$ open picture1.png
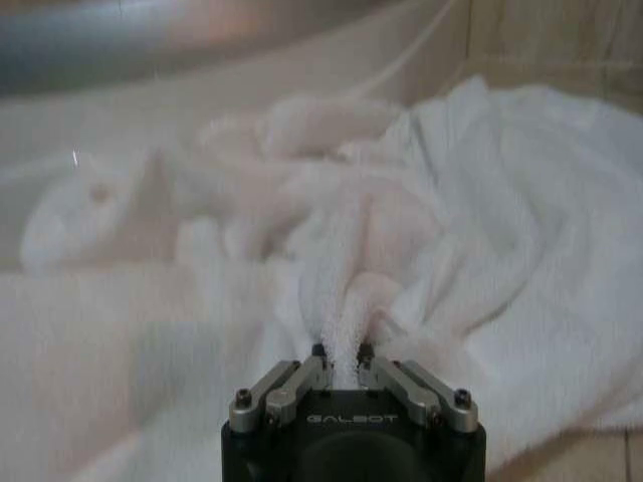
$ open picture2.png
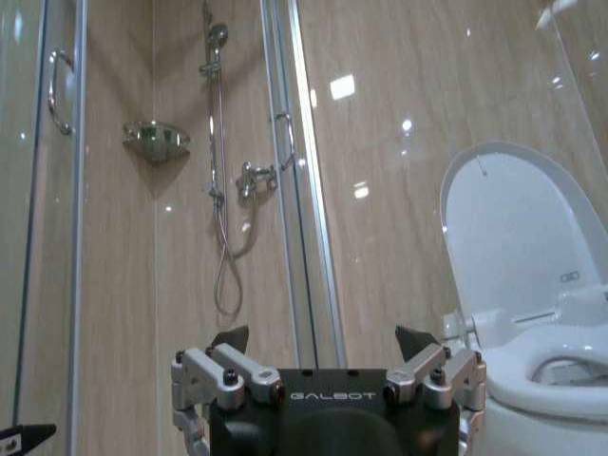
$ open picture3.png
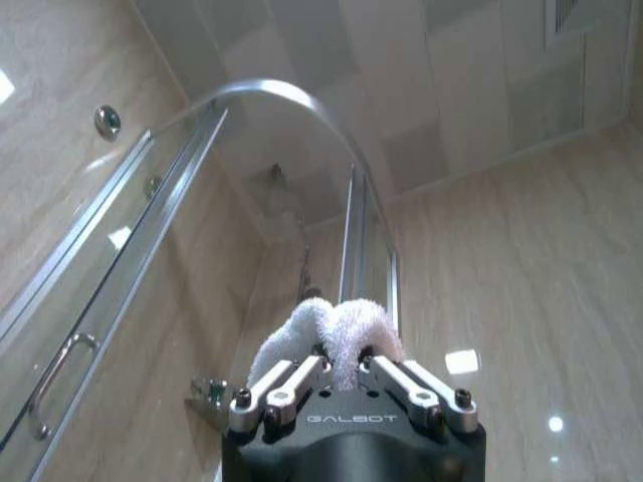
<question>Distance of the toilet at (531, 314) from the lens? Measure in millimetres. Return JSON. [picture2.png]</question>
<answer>{"answer_mm": 863}</answer>
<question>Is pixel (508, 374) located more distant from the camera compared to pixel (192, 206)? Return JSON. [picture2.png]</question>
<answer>{"answer": false}</answer>
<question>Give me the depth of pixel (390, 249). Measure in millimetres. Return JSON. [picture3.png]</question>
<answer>{"answer_mm": 1543}</answer>
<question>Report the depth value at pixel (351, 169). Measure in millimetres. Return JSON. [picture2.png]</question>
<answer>{"answer_mm": 1386}</answer>
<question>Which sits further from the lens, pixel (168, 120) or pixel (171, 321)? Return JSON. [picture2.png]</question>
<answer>{"answer": "pixel (168, 120)"}</answer>
